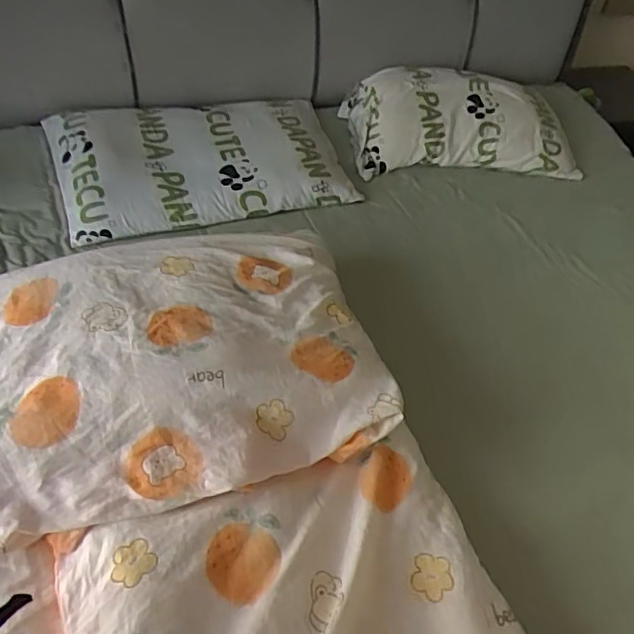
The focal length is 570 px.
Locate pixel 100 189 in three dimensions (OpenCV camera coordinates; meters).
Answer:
(-0.460, -0.271, 1.203)

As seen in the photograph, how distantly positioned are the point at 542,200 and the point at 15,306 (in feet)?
4.118

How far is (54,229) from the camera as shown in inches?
46.34

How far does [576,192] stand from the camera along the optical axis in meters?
1.487

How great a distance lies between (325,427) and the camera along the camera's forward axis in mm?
795

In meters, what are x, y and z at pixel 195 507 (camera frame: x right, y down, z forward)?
(-0.158, 0.247, 0.735)

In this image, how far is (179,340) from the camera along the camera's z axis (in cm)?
79.7

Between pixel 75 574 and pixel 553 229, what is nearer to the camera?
pixel 75 574

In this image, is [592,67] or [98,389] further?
[592,67]

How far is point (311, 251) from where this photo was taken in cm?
101.3

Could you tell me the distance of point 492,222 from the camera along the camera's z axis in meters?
1.230

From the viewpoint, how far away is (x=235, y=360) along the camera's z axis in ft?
2.529

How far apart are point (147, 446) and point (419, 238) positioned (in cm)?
79.1

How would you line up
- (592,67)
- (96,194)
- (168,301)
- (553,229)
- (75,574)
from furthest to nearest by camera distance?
1. (592,67)
2. (553,229)
3. (96,194)
4. (168,301)
5. (75,574)

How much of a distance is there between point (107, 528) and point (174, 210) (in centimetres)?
71.6

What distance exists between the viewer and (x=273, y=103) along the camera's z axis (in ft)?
4.805

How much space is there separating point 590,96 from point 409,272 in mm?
987

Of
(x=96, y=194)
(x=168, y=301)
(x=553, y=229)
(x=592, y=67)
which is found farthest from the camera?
(x=592, y=67)

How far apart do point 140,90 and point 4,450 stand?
1.054 metres

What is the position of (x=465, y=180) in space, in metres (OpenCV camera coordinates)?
(0.386, -0.354, 1.472)

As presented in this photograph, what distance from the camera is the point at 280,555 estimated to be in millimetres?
707

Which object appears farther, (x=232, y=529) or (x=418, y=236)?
(x=418, y=236)

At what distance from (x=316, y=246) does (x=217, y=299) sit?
235mm
